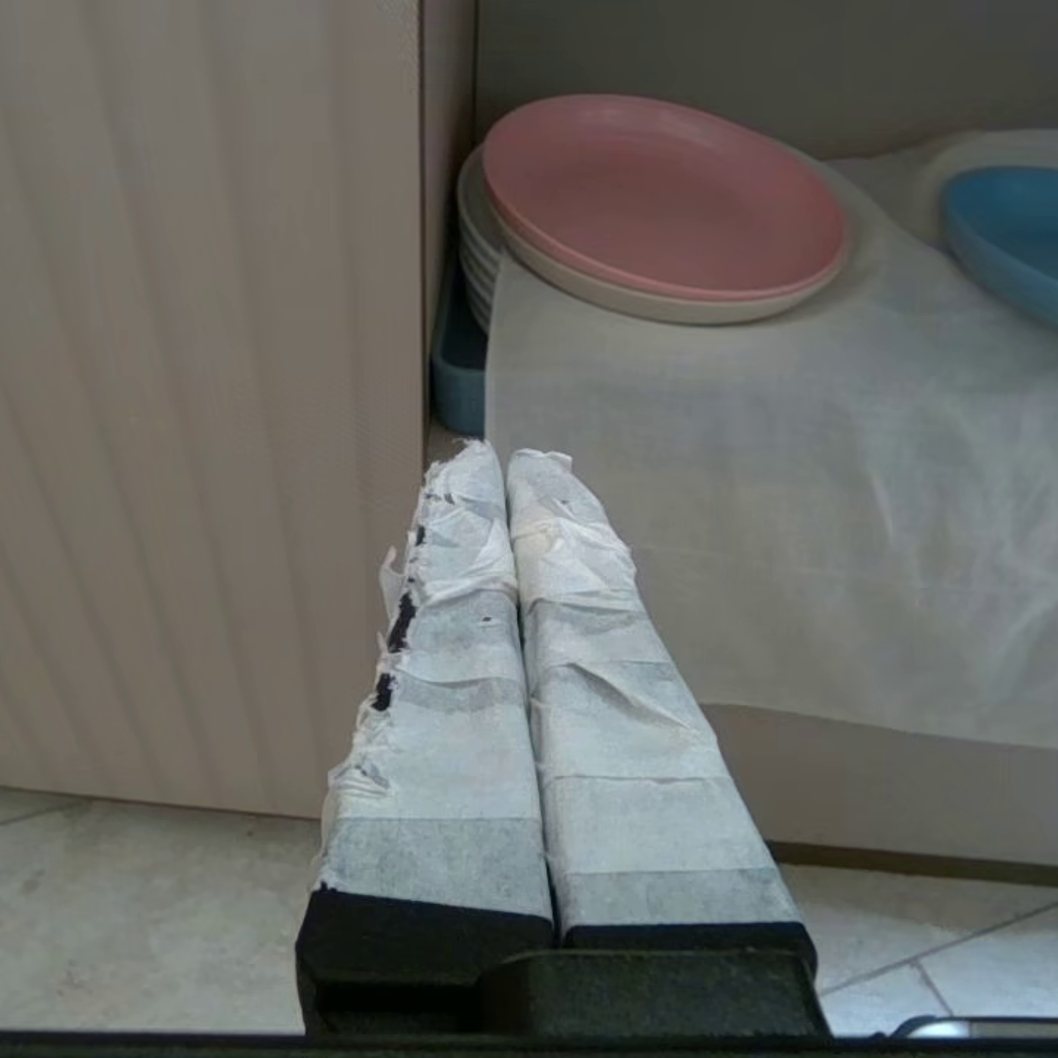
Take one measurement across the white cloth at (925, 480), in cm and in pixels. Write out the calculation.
Actual size: about 36.3 cm
Edges: (925, 149), (925, 732)
Size in pixels = 732 - 149 = 583 px
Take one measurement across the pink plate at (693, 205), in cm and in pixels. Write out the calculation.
Actual size: about 19.4 cm
Edges: (484, 157), (844, 240)
Size in pixels = sqrt((844 - 484)^2 + (240 - 157)^2) = 369 px
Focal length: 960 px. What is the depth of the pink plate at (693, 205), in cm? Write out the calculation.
Distance = focal length * actual size / size in pixels = 960 * 19.4 / 369 = 50.5 cm
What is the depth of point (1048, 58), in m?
0.65
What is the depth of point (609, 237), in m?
0.51
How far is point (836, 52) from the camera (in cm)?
66.5
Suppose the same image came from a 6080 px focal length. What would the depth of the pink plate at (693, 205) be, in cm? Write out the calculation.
Distance = focal length * actual size / size in pixels = 6080 * 19.4 / 369 = 319.7 cm
